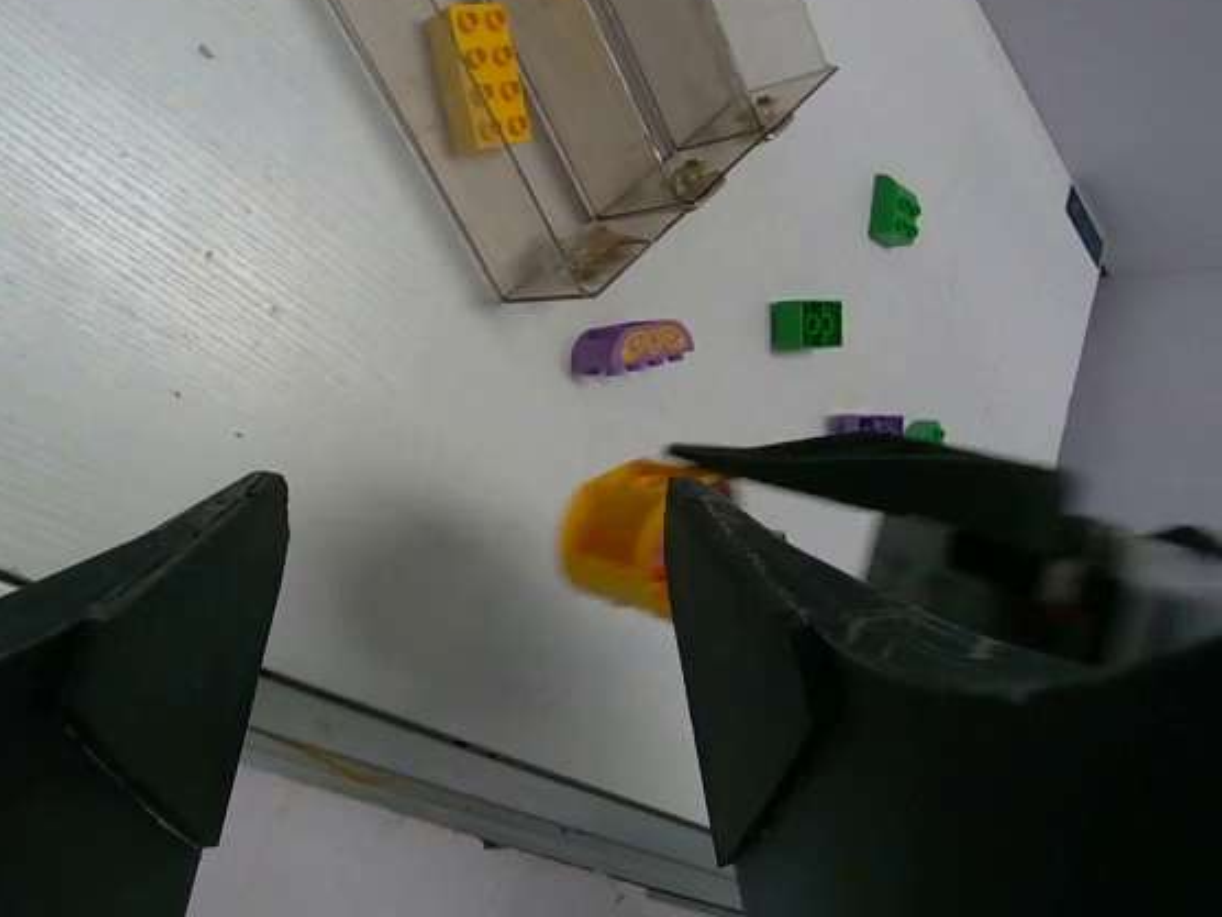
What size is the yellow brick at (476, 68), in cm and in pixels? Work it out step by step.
True size: about 6.3 cm
Edge pixels: (463, 5), (494, 147)
Apparent size = sqrt((494 - 463)^2 + (147 - 5)^2) = 145 px
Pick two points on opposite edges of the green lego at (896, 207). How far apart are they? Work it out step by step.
True size: about 4.4 cm
Edge pixels: (891, 247), (899, 186)
Apparent size = sqrt((899 - 891)^2 + (247 - 186)^2) = 62 px
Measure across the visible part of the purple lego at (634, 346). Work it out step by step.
True size: about 6.7 cm
Edge pixels: (572, 357), (691, 337)
Apparent size = sqrt((691 - 572)^2 + (357 - 337)^2) = 121 px
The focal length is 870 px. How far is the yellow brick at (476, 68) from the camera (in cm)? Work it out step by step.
Depth = focal length * true size / apparent size = 870 * 6.3 / 145 = 37.8 cm
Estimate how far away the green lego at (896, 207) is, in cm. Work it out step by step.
Depth = focal length * true size / apparent size = 870 * 4.4 / 62 = 61.7 cm
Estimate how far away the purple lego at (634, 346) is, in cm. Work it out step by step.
Depth = focal length * true size / apparent size = 870 * 6.7 / 121 = 48.2 cm
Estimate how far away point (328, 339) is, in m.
0.38
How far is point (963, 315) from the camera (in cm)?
72.9
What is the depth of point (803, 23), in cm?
48.5
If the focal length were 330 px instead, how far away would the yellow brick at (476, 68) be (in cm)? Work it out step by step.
Depth = focal length * true size / apparent size = 330 * 6.3 / 145 = 14.3 cm
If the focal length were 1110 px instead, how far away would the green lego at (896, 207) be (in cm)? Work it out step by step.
Depth = focal length * true size / apparent size = 1110 * 4.4 / 62 = 78.8 cm
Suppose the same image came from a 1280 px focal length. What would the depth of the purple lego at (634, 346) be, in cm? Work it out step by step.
Depth = focal length * true size / apparent size = 1280 * 6.7 / 121 = 70.9 cm
